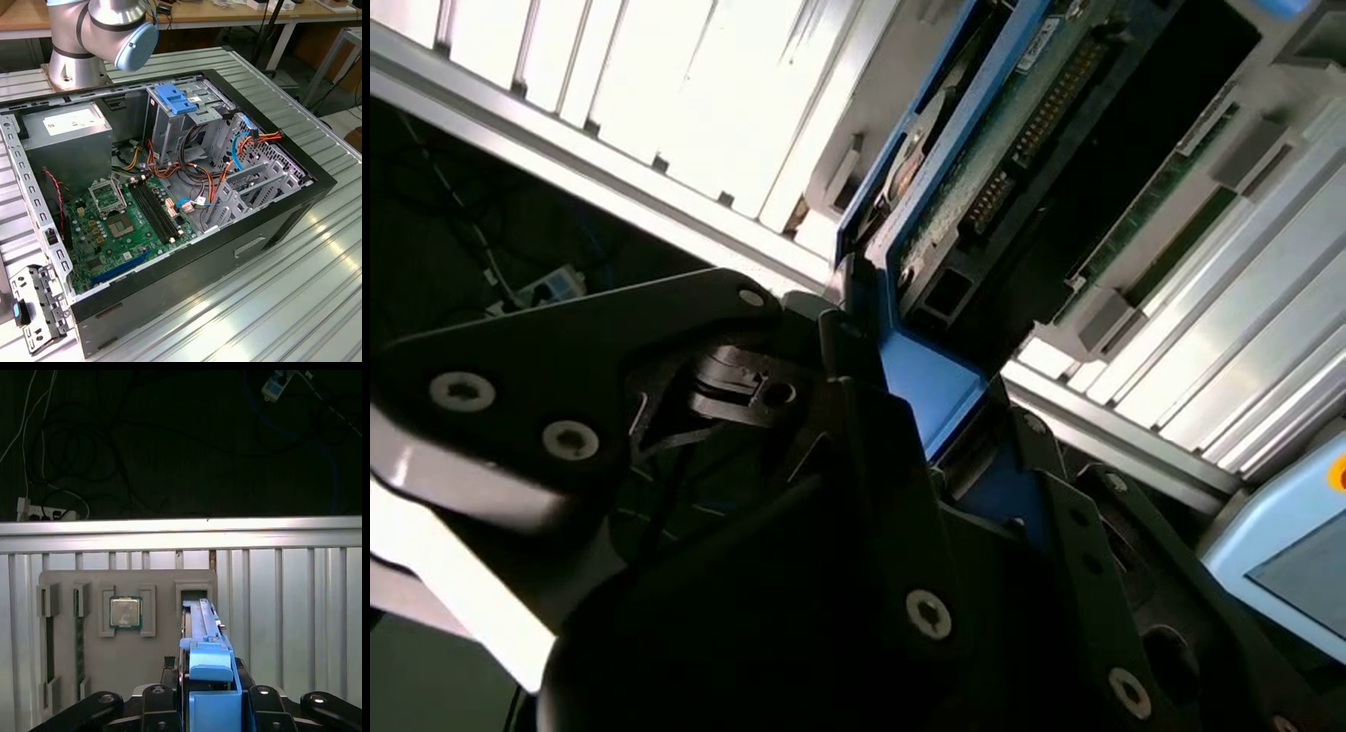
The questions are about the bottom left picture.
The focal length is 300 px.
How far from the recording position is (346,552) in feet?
1.178

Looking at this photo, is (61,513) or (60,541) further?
(61,513)

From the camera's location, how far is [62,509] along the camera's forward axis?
1201 millimetres

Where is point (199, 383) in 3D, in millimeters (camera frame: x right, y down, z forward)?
(74, -673, 1199)

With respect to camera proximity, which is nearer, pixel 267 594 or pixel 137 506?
pixel 267 594

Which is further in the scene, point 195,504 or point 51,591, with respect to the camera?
point 195,504

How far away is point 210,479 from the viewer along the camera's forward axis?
47.47 inches

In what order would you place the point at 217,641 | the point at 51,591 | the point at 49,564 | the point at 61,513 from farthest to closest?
1. the point at 61,513
2. the point at 49,564
3. the point at 51,591
4. the point at 217,641

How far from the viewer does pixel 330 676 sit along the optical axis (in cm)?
36.0

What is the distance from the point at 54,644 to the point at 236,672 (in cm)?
28.9

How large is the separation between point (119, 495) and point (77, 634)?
3.065 feet

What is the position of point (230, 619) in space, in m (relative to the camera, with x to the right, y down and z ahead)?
(0.060, 0.083, 0.360)

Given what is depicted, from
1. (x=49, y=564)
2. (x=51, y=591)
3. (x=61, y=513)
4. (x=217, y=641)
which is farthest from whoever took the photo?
(x=61, y=513)

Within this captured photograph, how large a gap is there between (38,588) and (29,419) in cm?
113.8

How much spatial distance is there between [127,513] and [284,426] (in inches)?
28.46

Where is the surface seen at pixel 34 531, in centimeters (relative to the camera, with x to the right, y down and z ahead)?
(-17.5, -2.3, 35.8)

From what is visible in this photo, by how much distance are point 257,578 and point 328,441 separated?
1.097m

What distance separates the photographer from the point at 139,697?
0.356 ft

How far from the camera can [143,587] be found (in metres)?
0.341

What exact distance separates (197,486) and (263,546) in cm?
88.5

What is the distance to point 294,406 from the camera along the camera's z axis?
1.196 m

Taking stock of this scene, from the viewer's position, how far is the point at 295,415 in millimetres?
1198

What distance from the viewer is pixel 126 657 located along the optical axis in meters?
0.350
